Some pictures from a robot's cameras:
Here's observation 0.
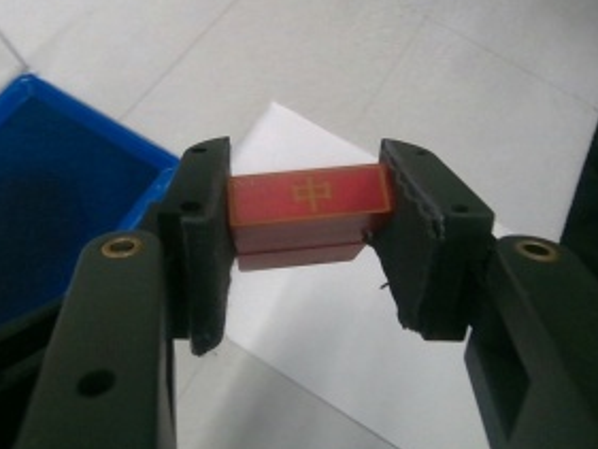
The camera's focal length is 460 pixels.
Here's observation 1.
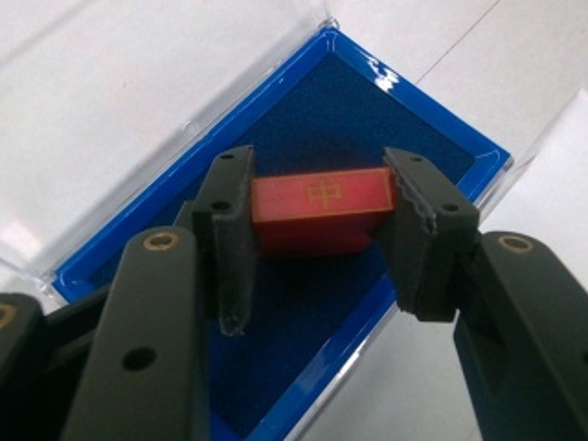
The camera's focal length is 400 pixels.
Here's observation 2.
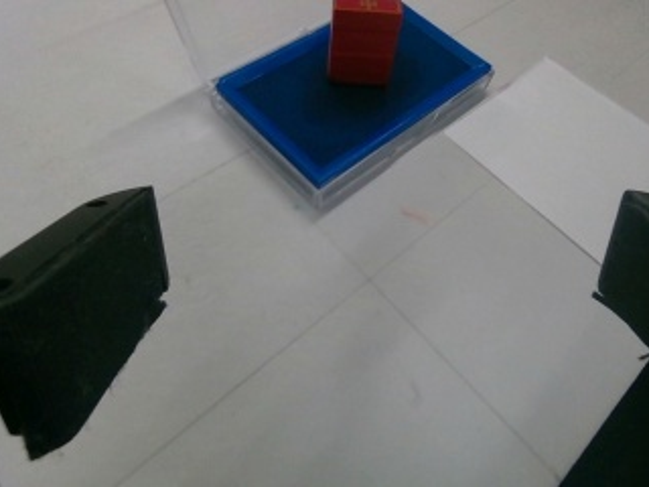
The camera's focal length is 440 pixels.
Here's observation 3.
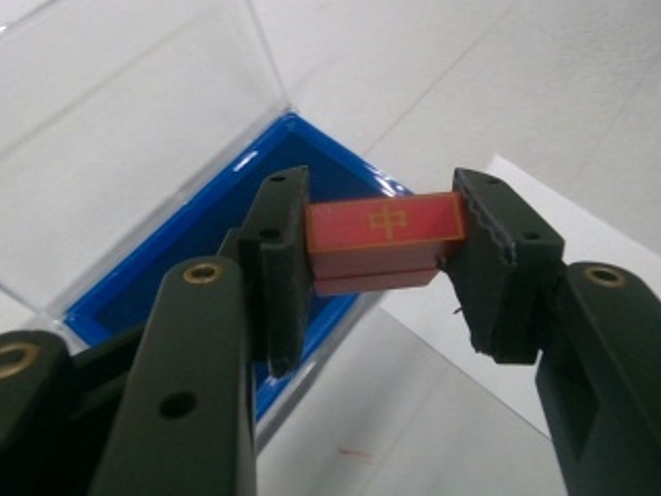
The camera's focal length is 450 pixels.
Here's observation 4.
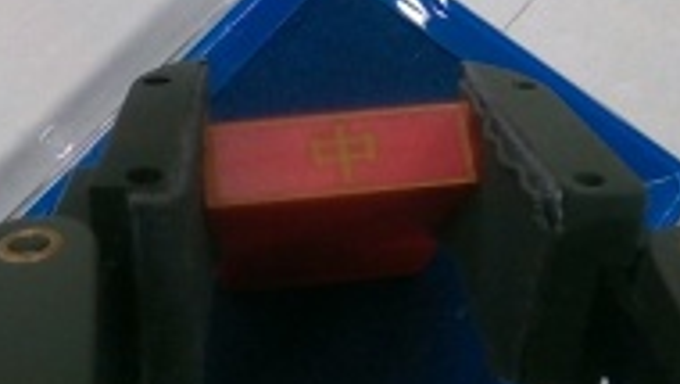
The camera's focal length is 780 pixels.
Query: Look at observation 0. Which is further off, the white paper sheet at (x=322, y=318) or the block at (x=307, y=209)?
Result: the white paper sheet
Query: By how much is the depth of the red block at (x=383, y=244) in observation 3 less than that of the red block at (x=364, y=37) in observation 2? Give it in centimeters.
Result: 11.3 cm
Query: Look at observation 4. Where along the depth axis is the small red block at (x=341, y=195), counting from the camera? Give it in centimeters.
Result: 9.8 cm
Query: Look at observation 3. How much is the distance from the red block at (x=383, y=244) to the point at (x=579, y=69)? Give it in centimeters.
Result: 23.8 cm
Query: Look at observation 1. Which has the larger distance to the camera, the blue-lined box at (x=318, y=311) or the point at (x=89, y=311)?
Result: the blue-lined box at (x=318, y=311)
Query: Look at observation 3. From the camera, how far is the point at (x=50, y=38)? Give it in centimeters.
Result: 24.9 cm
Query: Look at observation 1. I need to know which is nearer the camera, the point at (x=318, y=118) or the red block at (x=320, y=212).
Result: the red block at (x=320, y=212)
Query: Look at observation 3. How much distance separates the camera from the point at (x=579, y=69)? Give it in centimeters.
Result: 26.1 cm
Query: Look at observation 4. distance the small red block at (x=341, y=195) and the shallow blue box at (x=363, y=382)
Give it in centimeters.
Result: 3.7 cm
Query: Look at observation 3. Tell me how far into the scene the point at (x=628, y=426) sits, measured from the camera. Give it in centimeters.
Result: 5.3 cm
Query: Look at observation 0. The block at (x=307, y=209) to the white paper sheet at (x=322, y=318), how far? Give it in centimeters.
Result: 9.3 cm
